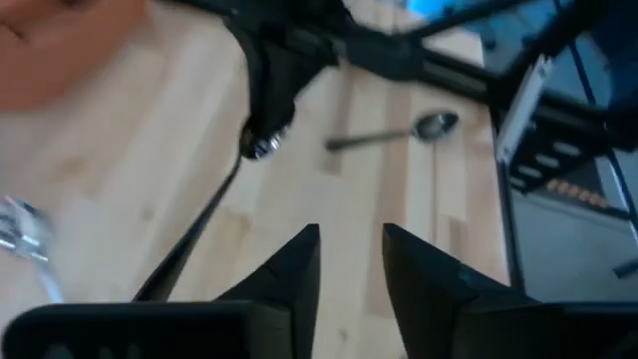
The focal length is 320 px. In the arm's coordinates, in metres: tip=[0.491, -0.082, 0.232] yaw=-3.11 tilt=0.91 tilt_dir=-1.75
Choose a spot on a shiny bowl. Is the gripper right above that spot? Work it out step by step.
Shiny bowl: at (261, 149)
Going straight down, the gripper lands at: (269, 326)
Offset right in the picture ≈ -0.030 m
Offset up in the picture ≈ 0.111 m
Picture right, in the arm's axes = (cos(yaw), sin(yaw)) = (cos(-3.11), sin(-3.11)) = (-1.000, -0.032)
Picture up, in the arm's axes = (-sin(yaw), cos(yaw)) = (0.032, -1.000)
Move = offset right × picture right + offset up × picture up = -0.030 × (-1.000, -0.032) + 0.111 × (0.032, -1.000) = (0.034, -0.110) m
New position = tip + move = (0.491, -0.082) + (0.034, -0.110) = (0.525, -0.192) m
Distance to move = √(0.034² + (-0.110)²) = 0.115 m
Lined up (within 0.02 m)? 0.115 ≥ 0.02, so no
